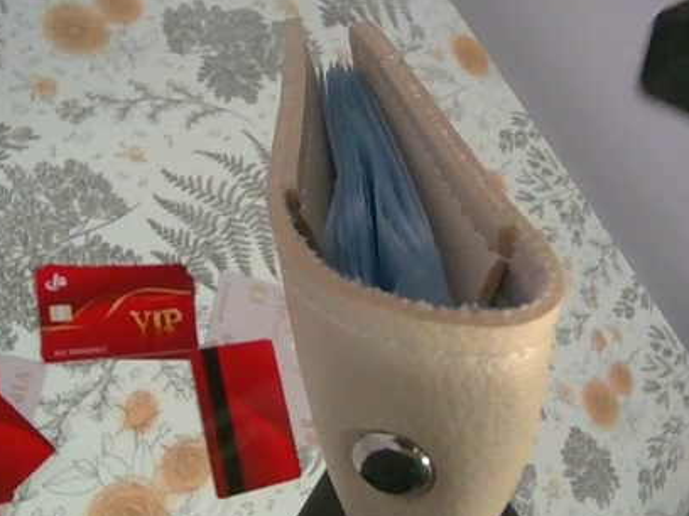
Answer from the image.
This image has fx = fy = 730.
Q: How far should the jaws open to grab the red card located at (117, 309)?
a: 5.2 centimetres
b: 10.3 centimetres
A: a
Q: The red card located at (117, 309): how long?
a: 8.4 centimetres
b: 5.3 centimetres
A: a
